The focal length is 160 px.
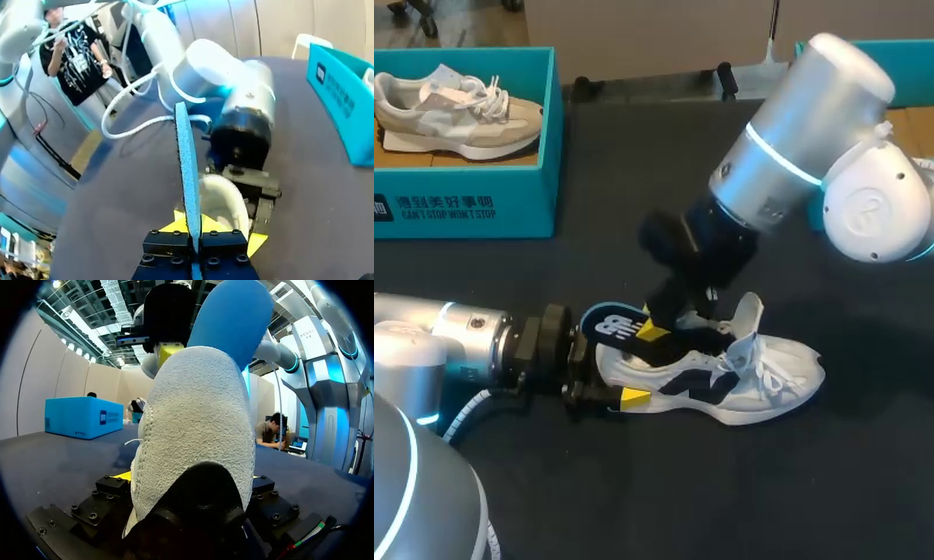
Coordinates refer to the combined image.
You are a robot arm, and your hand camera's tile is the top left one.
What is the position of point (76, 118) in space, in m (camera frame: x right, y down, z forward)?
(-1.627, -0.354, 1.882)

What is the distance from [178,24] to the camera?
158.6 centimetres

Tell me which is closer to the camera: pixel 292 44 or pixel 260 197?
pixel 260 197

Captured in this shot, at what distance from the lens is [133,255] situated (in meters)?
0.192

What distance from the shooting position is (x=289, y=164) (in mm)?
233

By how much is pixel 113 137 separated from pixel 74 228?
0.238 m

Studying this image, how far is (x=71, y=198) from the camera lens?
1.016 ft

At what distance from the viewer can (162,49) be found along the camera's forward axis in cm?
32.5

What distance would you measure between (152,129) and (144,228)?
0.245 meters

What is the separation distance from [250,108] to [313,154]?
162mm

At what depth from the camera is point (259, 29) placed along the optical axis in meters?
1.268

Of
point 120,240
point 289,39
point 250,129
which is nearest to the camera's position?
point 250,129

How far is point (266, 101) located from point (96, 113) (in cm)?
122.1

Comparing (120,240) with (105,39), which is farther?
(105,39)

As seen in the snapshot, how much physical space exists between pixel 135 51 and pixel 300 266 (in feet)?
8.445

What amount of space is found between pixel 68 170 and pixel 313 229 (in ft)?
4.360

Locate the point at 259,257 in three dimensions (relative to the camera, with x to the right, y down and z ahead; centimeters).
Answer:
(9.7, 15.5, 15.0)

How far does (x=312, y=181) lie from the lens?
0.643 ft

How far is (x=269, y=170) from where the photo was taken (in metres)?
0.236

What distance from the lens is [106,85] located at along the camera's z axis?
3.653ft

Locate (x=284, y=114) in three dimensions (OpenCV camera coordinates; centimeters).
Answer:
(22.6, -6.6, 31.4)

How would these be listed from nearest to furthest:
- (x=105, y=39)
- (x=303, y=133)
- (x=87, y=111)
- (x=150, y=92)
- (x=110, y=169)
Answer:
(x=303, y=133), (x=110, y=169), (x=150, y=92), (x=87, y=111), (x=105, y=39)

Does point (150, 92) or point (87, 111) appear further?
point (87, 111)
